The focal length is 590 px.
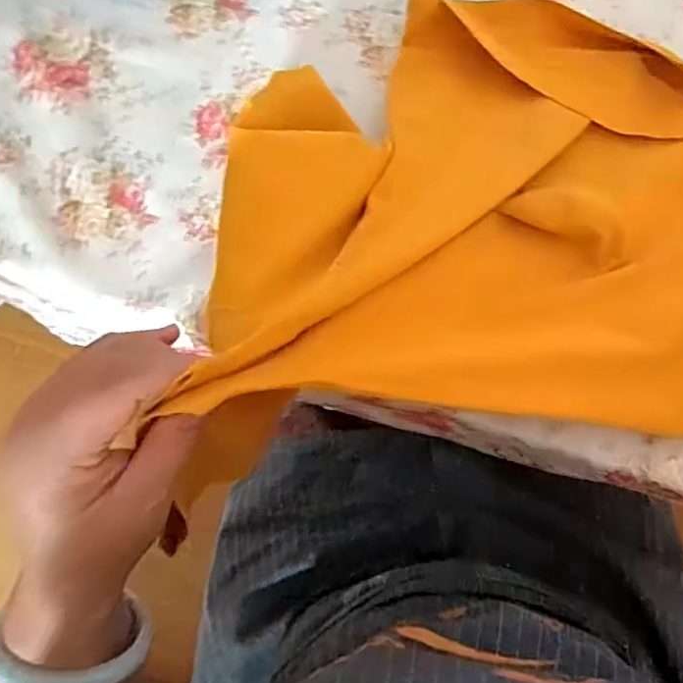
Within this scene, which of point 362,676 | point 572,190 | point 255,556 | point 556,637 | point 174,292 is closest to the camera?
point 362,676

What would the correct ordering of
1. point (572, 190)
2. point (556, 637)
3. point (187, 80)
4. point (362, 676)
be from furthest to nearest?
point (187, 80) > point (572, 190) > point (556, 637) > point (362, 676)

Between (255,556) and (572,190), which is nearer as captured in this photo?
(572,190)

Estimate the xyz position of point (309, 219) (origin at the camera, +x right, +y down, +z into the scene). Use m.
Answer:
(-0.017, -0.079, 0.373)

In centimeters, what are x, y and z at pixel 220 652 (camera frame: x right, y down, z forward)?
(-9.1, 25.1, 53.6)

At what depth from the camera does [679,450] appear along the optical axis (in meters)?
0.353

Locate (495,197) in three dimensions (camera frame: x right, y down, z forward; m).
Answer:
(0.107, -0.101, 0.387)

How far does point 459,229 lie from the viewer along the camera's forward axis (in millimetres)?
381

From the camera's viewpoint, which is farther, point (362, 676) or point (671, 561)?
point (671, 561)

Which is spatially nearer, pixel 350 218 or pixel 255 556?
pixel 350 218

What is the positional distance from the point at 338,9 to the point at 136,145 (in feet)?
0.675

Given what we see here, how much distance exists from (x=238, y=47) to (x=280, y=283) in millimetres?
272

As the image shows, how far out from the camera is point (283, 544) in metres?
0.593

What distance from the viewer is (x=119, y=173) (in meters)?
0.499

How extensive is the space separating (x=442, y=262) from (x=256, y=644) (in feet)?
1.204

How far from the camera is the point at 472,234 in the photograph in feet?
1.249

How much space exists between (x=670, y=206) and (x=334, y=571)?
424mm

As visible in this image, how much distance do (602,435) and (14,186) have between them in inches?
18.99

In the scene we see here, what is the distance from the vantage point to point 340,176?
1.264ft

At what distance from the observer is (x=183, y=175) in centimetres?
48.1

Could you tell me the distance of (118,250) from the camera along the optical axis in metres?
0.478

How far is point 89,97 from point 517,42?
0.358 m

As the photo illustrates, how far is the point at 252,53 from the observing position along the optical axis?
1.652ft
